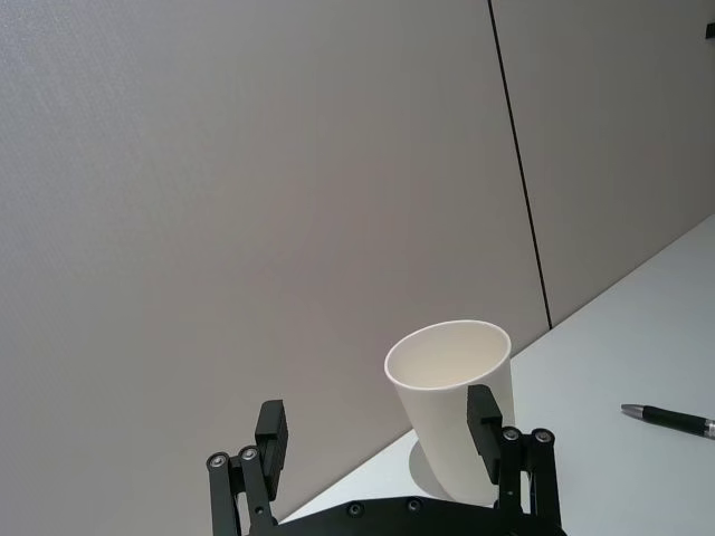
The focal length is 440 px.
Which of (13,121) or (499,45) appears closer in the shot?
(13,121)

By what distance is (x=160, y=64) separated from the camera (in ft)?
0.918

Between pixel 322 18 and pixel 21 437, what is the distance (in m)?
0.345

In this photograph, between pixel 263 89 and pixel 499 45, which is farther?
pixel 499 45

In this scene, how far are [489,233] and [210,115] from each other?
0.926ft

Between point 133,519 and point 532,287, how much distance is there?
416mm

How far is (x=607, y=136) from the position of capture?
0.522 metres

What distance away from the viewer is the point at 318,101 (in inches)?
13.32

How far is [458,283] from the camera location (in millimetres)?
426

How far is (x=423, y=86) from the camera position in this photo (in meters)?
0.386

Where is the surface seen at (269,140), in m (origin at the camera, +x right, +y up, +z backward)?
(-0.066, 0.089, -0.322)

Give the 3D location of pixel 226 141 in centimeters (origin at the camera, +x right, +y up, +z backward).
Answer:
(-9.3, 8.4, -30.6)

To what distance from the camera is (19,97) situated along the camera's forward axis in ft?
0.802

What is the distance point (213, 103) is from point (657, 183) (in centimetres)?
58.0

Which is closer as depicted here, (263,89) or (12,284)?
(12,284)

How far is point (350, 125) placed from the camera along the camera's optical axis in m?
0.354

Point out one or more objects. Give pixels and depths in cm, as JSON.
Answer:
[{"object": "cup", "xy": [454, 409], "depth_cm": 28.3}]

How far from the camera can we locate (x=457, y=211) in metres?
0.418
